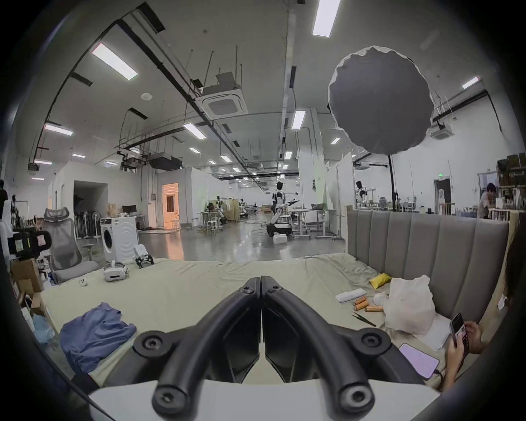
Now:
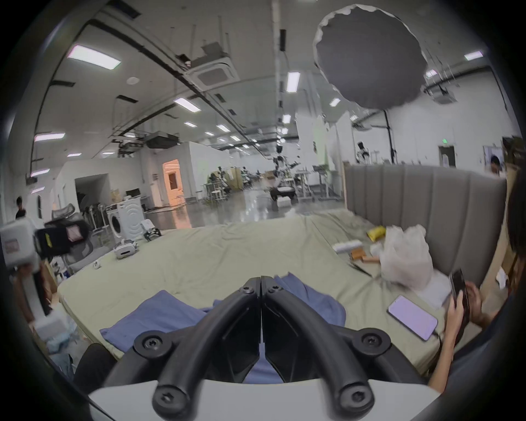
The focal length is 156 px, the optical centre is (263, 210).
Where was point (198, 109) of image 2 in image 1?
[204, 137]
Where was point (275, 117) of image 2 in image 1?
[277, 152]
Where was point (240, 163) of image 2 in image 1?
[239, 194]
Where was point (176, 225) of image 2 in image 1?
[168, 250]
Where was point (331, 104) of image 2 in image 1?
[332, 142]
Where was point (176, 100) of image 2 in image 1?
[184, 125]
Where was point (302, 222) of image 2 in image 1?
[303, 267]
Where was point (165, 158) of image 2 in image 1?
[165, 180]
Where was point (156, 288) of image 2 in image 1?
[147, 324]
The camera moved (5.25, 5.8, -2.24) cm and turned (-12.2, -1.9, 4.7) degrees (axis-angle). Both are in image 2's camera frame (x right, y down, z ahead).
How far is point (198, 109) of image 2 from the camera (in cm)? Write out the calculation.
Same point in image 1: (204, 137)
Lens distortion: too large to triangulate
Estimated depth ≈ 430.4 cm
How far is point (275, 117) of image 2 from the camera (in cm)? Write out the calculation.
Same point in image 1: (277, 152)
Lens distortion: too large to triangulate
Estimated depth ≈ 701.9 cm
